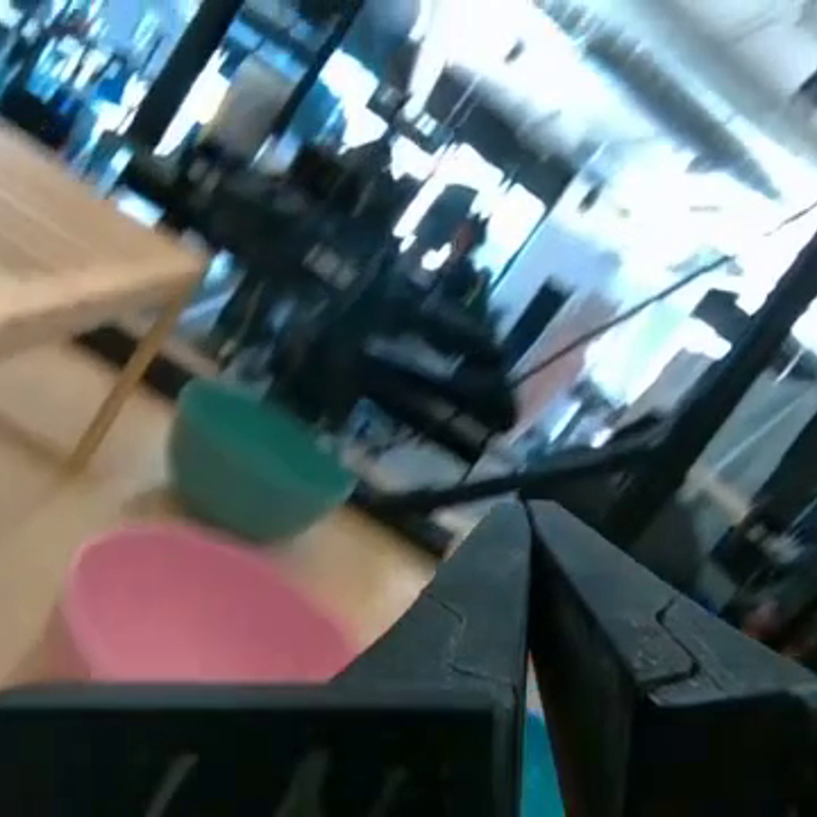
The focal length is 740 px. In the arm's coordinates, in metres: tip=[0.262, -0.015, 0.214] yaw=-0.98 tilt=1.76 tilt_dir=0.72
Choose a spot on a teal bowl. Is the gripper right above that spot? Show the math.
Teal bowl: at (259, 484)
Spot straight below the gripper: below the picture
Gap right in the picture: about -0.081 m
Gap up in the picture: about 0.375 m
Picture right, in the arm's axes = (cos(yaw), sin(yaw)) = (cos(-0.98), sin(-0.98)) = (0.557, -0.830)
Picture up, in the arm's axes = (-sin(yaw), cos(yaw)) = (0.830, 0.557)
Move = gap right * picture right + gap up * picture up = -0.081 * (0.557, -0.830) + 0.375 * (0.830, 0.557) = (0.266, 0.276) m
Target = tip + move = (0.262, -0.015) + (0.266, 0.276) = (0.528, 0.261) m
Distance to move = sqrt(0.266^2 + 0.276^2) = 0.383 m
Lined up (within 0.02 m)? 0.383 >= 0.02, so no
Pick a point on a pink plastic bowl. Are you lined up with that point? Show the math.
Pink plastic bowl: at (178, 611)
Spot straight below the gripper: below the picture
Gap right in the picture: about -0.065 m
Gap up in the picture: about 0.236 m
Picture right, in the arm's axes = (cos(yaw), sin(yaw)) = (cos(-0.98), sin(-0.98)) = (0.557, -0.830)
Picture up, in the arm's axes = (-sin(yaw), cos(yaw)) = (0.830, 0.557)
Move = gap right * picture right + gap up * picture up = -0.065 * (0.557, -0.830) + 0.236 * (0.830, 0.557) = (0.160, 0.185) m
Target = tip + move = (0.262, -0.015) + (0.160, 0.185) = (0.422, 0.170) m
Distance to move = sqrt(0.160^2 + 0.185^2) = 0.245 m
Lined up (within 0.02 m)? 0.245 >= 0.02, so no
